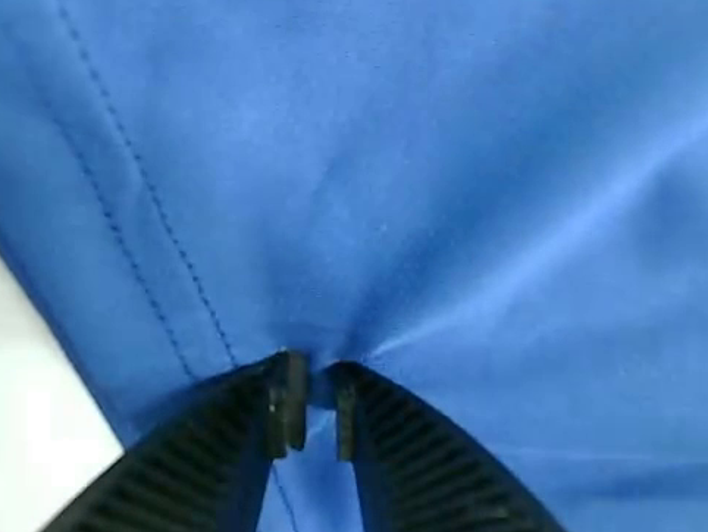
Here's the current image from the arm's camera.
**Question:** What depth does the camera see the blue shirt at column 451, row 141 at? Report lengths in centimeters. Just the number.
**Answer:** 11.7

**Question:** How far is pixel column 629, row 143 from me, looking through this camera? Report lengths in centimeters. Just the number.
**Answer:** 11.7

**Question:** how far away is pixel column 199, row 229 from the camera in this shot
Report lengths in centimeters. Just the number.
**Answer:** 11.4

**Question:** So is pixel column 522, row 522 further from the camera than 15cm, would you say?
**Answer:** no

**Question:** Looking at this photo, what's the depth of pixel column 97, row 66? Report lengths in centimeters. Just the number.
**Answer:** 9.9

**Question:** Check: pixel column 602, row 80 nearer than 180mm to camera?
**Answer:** yes

